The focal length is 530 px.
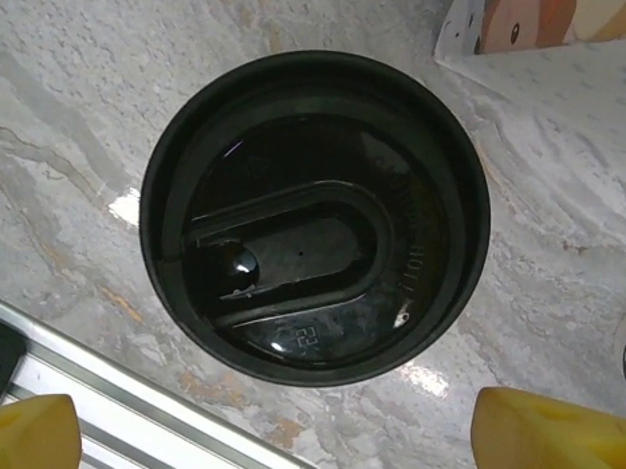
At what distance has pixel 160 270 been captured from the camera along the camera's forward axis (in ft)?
0.390

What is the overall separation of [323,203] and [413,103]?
0.102 ft

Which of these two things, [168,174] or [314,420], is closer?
[168,174]

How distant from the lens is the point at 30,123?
23.1cm

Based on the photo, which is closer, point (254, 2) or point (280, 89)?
point (280, 89)

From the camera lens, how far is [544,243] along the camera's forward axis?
251 mm

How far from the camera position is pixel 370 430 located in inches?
11.04

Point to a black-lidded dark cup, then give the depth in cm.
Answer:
(315, 208), 11.8 cm

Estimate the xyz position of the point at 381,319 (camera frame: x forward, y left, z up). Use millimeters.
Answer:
(127, -16, -20)

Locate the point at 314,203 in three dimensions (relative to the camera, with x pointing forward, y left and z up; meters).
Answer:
(0.118, 0.000, 0.007)

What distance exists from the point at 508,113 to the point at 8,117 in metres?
0.226

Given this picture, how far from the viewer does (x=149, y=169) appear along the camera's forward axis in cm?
12.3

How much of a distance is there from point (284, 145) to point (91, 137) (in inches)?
6.07

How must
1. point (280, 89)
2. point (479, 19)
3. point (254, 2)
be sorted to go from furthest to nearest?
1. point (254, 2)
2. point (479, 19)
3. point (280, 89)

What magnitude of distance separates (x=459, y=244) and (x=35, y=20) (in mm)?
206

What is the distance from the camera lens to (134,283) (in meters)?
0.255

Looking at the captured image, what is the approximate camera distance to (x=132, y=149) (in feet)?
0.772

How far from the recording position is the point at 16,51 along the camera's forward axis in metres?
0.221
